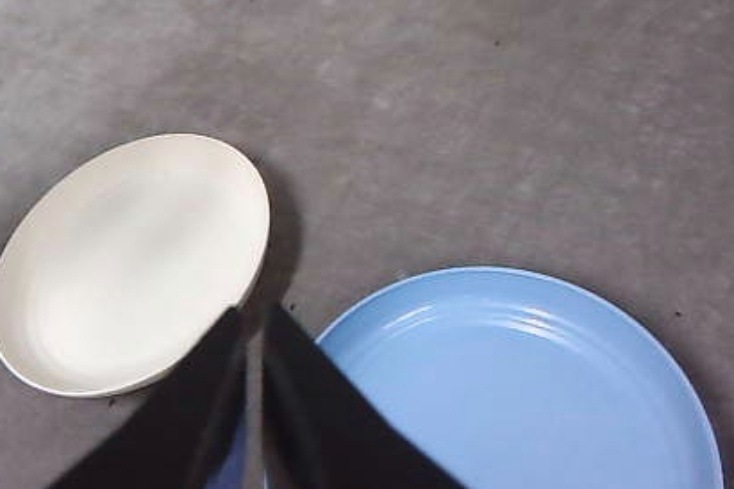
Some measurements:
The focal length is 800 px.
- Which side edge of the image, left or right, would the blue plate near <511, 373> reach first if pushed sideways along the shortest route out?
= right
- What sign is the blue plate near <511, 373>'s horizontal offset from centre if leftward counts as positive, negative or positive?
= negative
